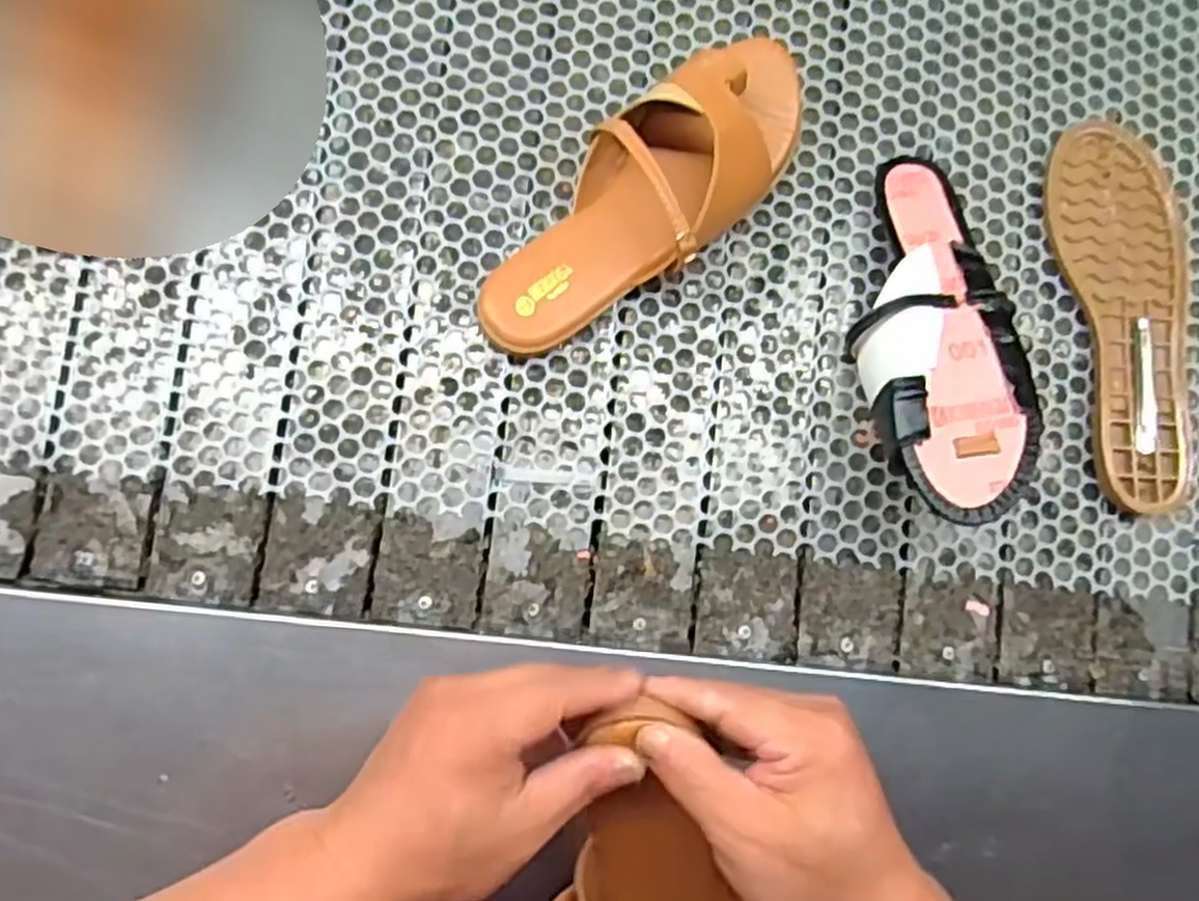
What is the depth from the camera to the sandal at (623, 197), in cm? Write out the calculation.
Opposite edges: (477, 317), (797, 71)
True size across the line of sight ≈ 24.5 cm
Size in pixels = √((797 − 477)² + (317 − 71)²) = 404 px
Focal length ≈ 790 px
Distance = focal length × true size ÷ size in pixels = 790 × 24.5 ÷ 404 = 47.9 cm
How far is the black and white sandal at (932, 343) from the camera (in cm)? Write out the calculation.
Opposite edges: (877, 172), (1006, 512)
True size across the line of sight ≈ 22.7 cm
Size in pixels = √((1006 − 877)² + (512 − 172)²) = 364 px
Distance = focal length × true size ÷ size in pixels = 790 × 22.7 ÷ 364 = 49.3 cm
